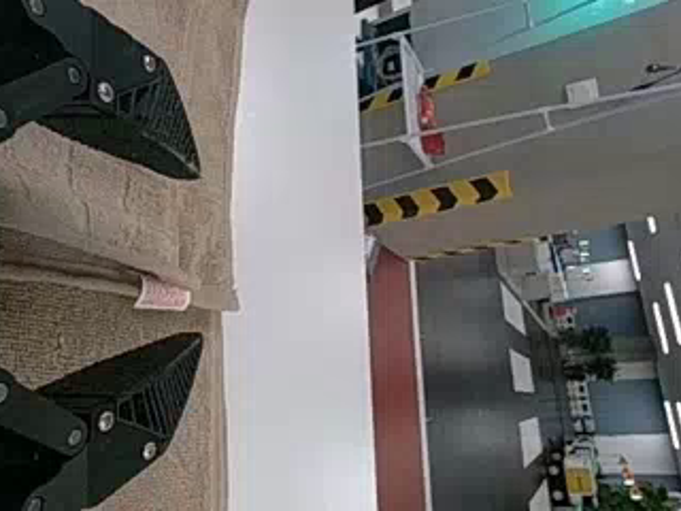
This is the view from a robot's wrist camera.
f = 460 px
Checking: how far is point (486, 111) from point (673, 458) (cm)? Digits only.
1407
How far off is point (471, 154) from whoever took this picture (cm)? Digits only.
205
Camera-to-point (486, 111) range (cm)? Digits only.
216
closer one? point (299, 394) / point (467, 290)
point (299, 394)
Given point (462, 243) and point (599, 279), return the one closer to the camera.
point (462, 243)
